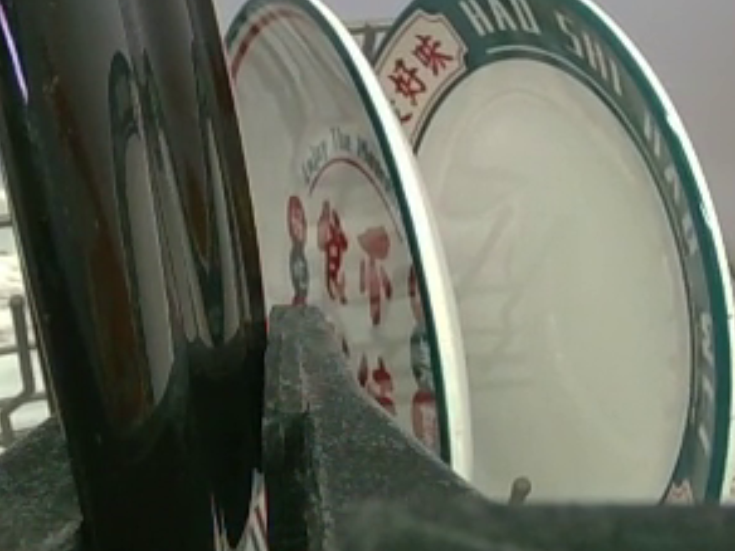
Operator: How long would a straight line from pixel (363, 328) to pixel (512, 393) be? [centimetres]
Robot: 5.3
Operator: Checking: how far is pixel (643, 479) from my camera right now? [centimetres]
Robot: 25.6
Operator: Please compare pixel (393, 11) and pixel (94, 247) and say which is nearer to the camera.
Robot: pixel (94, 247)
